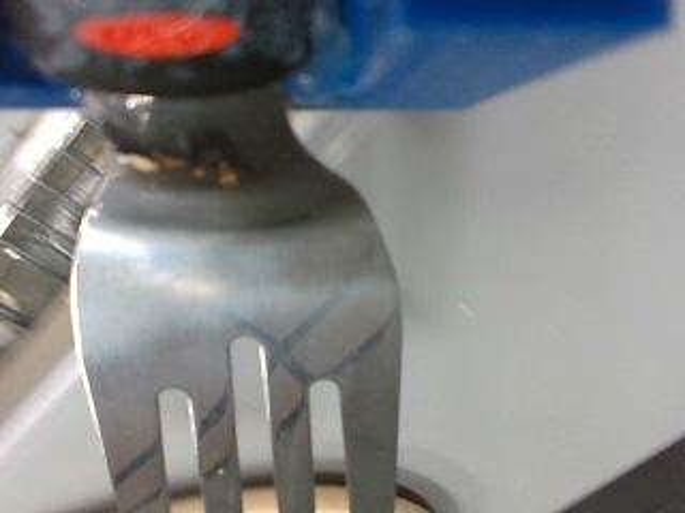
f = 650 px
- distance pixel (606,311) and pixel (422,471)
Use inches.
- ~3.4 in
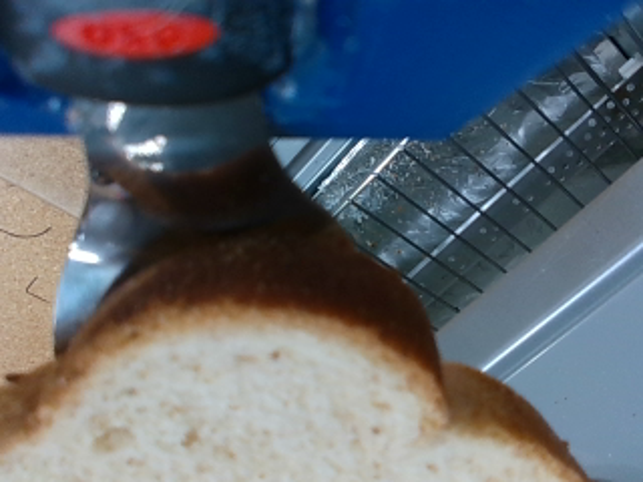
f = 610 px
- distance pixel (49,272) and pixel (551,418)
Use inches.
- ~14.6 in
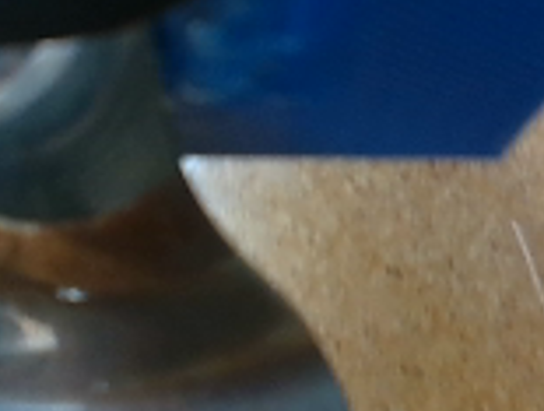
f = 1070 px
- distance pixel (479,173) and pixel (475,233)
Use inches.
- ~0.5 in
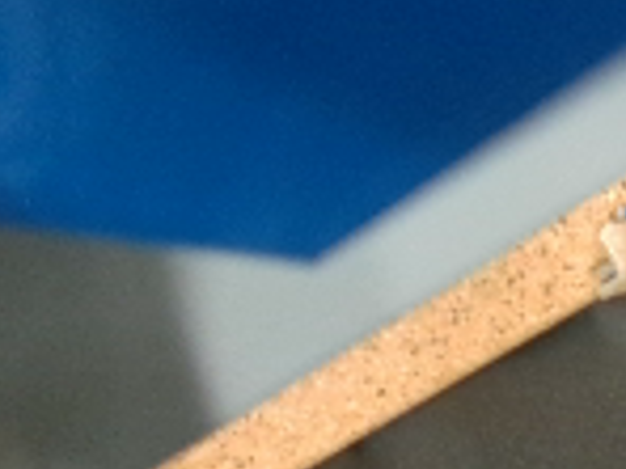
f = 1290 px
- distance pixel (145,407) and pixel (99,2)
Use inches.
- ~1.0 in
